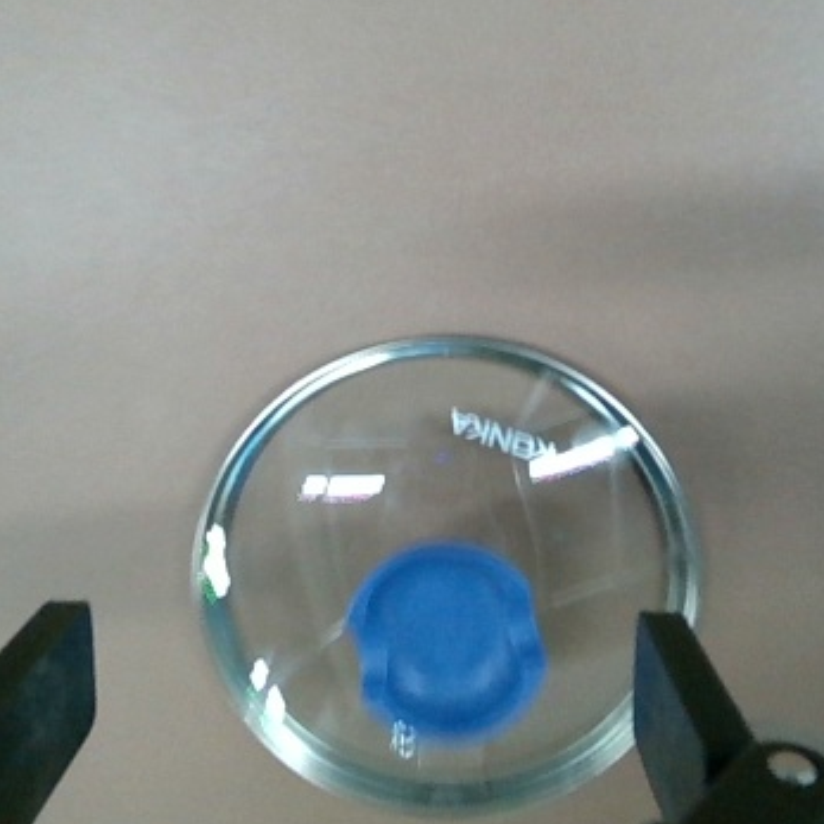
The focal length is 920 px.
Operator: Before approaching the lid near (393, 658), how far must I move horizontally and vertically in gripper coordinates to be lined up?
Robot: 0.1 cm right / 4.9 cm down.
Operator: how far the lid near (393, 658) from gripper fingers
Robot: 11.5 cm.
